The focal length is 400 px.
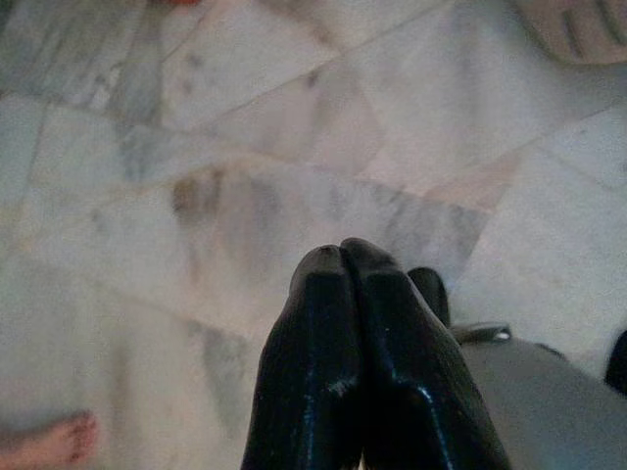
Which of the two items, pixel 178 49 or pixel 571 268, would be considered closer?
pixel 571 268

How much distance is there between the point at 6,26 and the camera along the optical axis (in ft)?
2.81

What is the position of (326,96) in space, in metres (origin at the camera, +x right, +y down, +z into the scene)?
(0.016, -0.238, 0.688)

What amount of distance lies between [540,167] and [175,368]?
716mm

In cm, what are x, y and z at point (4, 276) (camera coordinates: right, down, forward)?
(-66.6, 9.1, 84.0)

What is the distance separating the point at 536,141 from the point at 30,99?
3.250 ft

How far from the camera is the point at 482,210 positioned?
24.94 inches

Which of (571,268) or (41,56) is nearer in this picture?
(571,268)

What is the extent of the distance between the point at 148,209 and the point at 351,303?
0.77m

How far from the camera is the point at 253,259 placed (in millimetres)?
707

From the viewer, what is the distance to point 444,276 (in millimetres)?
639

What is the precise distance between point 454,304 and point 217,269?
41.1 cm

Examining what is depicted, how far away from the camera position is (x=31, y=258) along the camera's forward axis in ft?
2.72

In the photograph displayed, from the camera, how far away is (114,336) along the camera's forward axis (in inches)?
30.12

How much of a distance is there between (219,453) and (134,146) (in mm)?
601

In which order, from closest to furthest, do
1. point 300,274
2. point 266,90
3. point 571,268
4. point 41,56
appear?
point 300,274 < point 571,268 < point 266,90 < point 41,56

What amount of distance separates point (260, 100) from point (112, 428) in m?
0.68

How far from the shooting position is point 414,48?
66.3 centimetres

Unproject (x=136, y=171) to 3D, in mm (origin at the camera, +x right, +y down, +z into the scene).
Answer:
(-352, -121, 771)

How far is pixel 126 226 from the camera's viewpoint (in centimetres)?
77.0

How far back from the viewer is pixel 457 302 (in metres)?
0.64

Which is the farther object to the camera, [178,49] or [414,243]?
[178,49]

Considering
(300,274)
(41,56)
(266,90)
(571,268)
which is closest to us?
(300,274)
